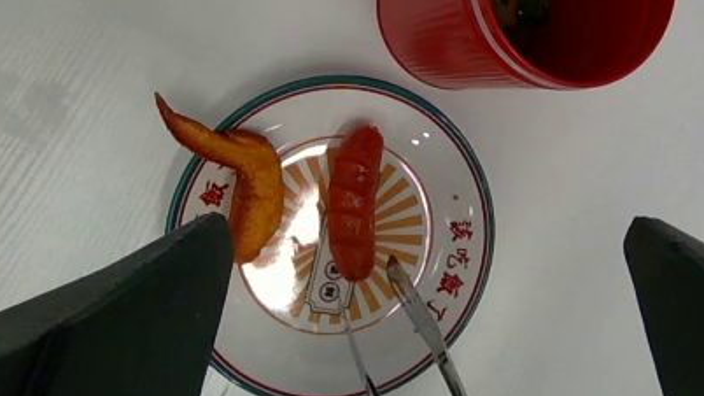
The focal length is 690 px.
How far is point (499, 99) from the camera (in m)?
0.465
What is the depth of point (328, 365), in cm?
42.1
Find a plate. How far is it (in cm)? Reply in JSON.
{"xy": [282, 347], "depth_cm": 41.2}
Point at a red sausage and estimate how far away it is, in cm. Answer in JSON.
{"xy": [352, 193], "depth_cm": 40.5}
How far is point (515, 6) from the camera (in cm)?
41.8
